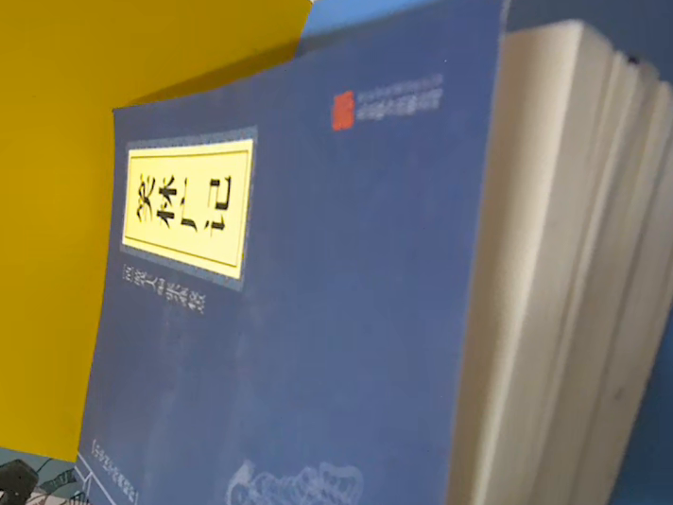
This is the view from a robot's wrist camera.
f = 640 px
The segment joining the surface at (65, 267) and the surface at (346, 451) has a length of 16.3 centimetres.
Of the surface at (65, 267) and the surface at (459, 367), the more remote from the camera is the surface at (65, 267).
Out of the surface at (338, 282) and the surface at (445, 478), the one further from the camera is the surface at (338, 282).
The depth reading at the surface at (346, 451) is 10.4 centimetres.
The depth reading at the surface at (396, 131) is 10.2 centimetres.
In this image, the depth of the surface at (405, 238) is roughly 9.7 centimetres.
